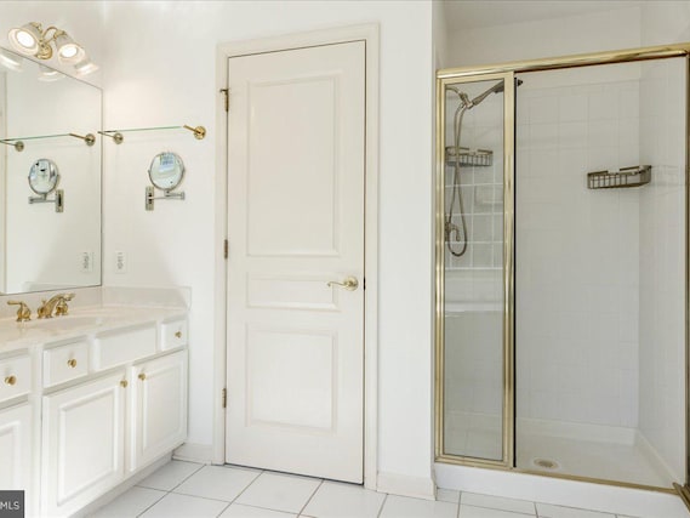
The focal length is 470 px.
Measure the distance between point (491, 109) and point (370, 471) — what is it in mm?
1842

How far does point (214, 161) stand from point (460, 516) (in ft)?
6.75

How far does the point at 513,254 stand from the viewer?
2306 millimetres

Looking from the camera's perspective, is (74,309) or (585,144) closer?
(74,309)

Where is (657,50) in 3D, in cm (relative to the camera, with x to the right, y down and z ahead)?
(138, -92, 211)

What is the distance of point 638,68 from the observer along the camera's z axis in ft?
9.25

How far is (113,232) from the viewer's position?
2.62 meters

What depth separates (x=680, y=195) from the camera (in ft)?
7.42

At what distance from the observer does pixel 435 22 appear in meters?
2.29

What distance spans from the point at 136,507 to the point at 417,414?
131 cm

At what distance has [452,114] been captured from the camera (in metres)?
2.33

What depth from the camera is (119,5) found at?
2597mm

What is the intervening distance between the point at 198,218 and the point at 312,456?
1.36 metres

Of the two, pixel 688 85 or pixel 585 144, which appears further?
pixel 585 144

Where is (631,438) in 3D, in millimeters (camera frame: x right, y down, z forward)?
(1713, 1076, 2871)

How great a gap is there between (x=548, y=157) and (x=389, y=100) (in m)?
1.33

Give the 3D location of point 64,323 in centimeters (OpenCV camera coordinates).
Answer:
(-124, 28, 203)

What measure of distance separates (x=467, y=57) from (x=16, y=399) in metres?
3.16

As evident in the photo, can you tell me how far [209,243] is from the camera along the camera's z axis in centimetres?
248

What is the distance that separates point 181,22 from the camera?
8.24 ft

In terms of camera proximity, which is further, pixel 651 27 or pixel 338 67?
pixel 651 27
